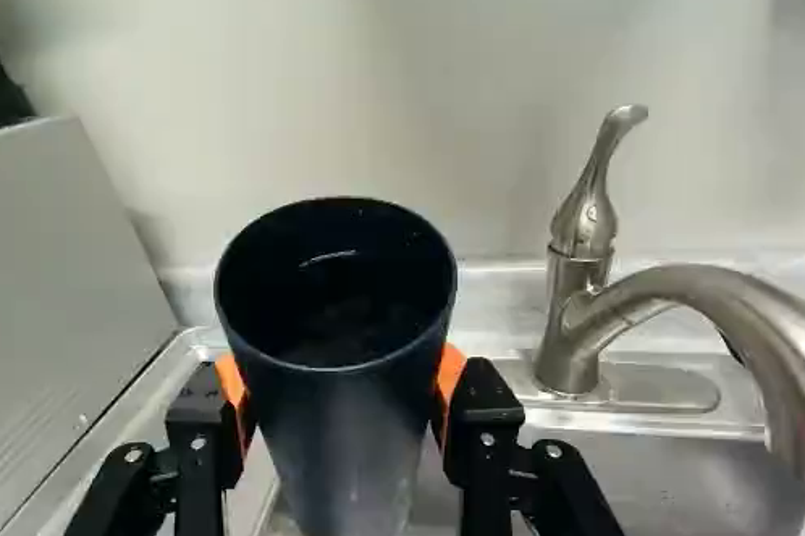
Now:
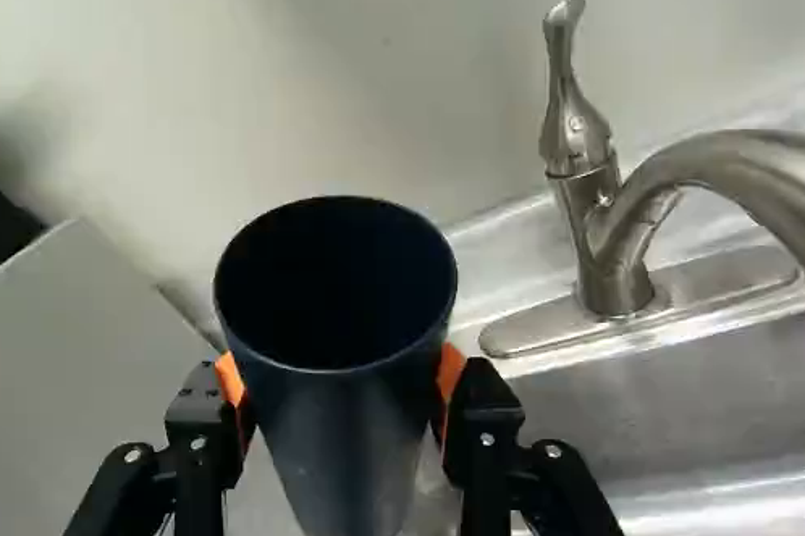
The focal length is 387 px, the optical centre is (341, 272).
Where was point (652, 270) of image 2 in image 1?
[602, 362]
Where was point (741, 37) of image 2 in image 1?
[738, 191]
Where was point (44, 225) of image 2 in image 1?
[34, 110]
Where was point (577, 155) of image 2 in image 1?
[582, 241]
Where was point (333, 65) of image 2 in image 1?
[391, 72]
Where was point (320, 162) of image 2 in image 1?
[342, 157]
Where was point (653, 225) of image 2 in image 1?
[629, 325]
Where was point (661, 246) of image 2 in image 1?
[616, 344]
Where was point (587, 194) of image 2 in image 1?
[577, 278]
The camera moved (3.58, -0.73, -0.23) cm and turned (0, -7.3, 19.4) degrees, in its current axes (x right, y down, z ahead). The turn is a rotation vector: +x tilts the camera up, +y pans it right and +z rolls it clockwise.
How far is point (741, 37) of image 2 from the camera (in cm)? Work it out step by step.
Match in image 1: (738, 191)
Lens distortion: too large to triangulate
Depth by eye ≈ 31.9 cm
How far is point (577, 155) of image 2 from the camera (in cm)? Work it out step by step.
Match in image 1: (582, 241)
Lens distortion: small
Without the rotation = (582, 241) rotated by (0, 7.3, -19.4) degrees = (629, 144)
Disparity in x = 629 - 577 = 52 px
Pixels from centre = 629 - 341 = 288 px
Depth = (focal length · move right - pixels from centre · move ahead) / disparity = (387 · 3.58 - 288 · (-0.23)) / 52 = (1385.46 - (-66.24)) / 52 = 1451.7 / 52 = 27.9 cm
